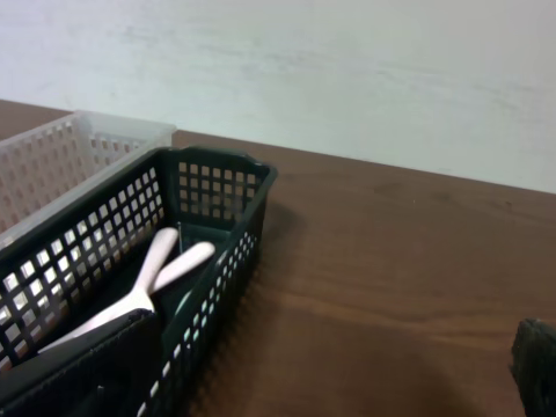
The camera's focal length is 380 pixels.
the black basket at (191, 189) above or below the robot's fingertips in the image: above
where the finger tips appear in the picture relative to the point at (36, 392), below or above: above
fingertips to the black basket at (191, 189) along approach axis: 28.7 centimetres
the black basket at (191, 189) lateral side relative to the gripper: left
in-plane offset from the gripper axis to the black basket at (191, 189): 14.8 centimetres to the left; 7.3 centimetres down
